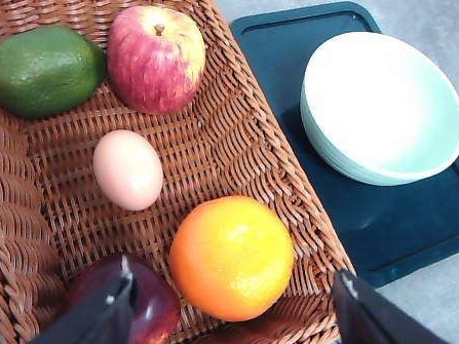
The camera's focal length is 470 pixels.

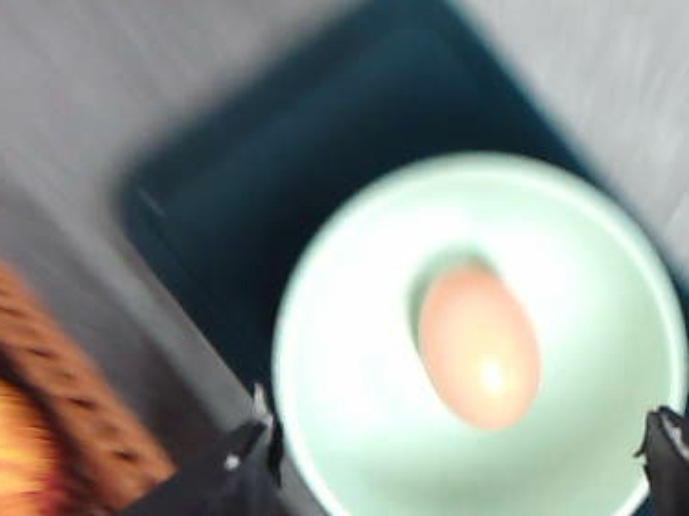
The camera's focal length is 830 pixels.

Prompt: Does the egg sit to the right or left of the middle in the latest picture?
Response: right

